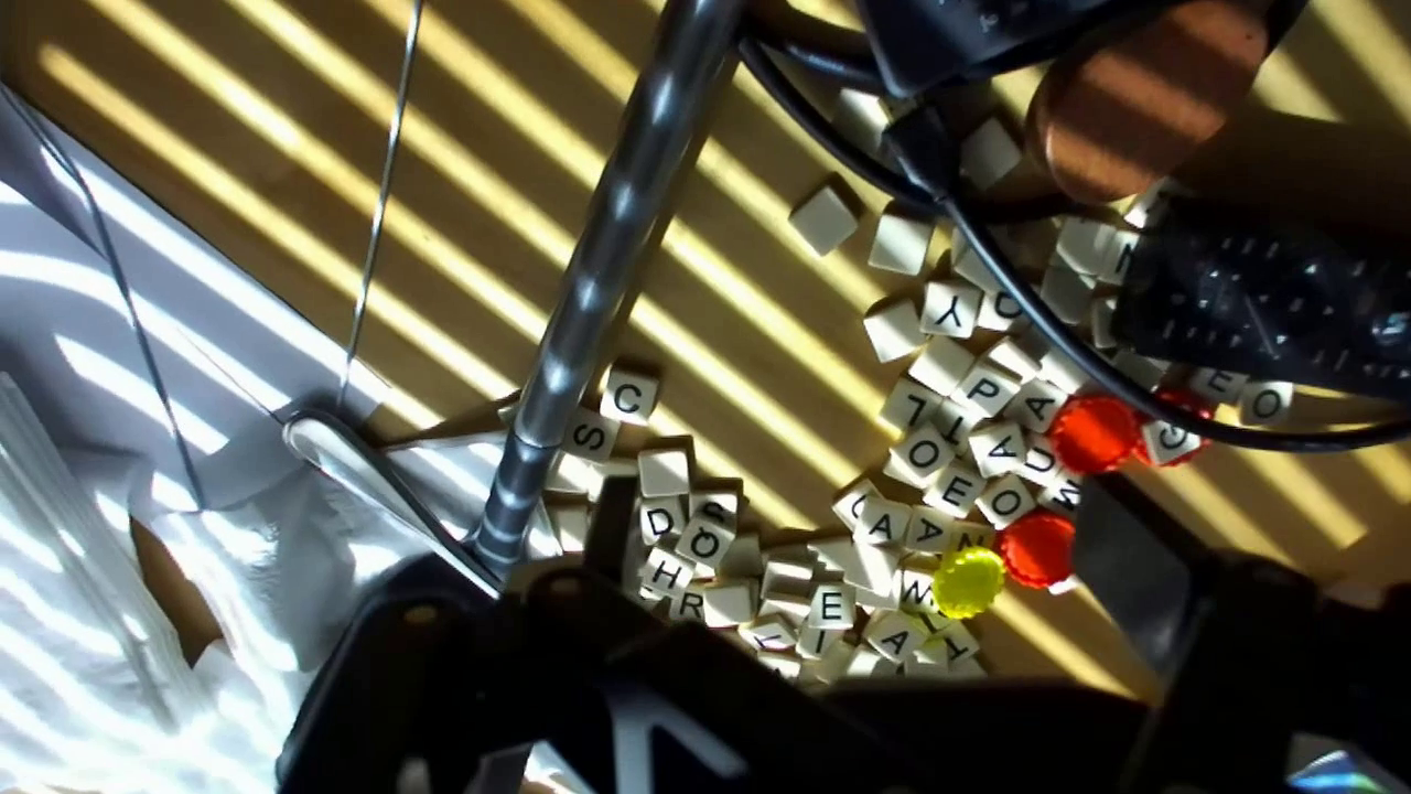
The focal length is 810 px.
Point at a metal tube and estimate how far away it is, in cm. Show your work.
Position in the image: (692, 58)
Endpoints: (568, 266), (626, 288)
Apparent size = sqrt((626 - 568)**2 + (288 - 266)**2) = 62 px
Real size ~ 1.9 cm
Depth = focal length * real size / apparent size = 810 * 1.9 / 62 = 24.8 cm
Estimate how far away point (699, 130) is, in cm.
27.2
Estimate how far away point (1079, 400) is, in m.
0.303
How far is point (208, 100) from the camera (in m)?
0.267
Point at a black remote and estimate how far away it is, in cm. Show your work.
Position in the image: (1266, 299)
Endpoints: (1256, 377), (1288, 222)
Apparent size = sqrt((1288 - 1256)**2 + (377 - 222)**2) = 158 px
Real size ~ 5.4 cm
Depth = focal length * real size / apparent size = 810 * 5.4 / 158 = 27.7 cm
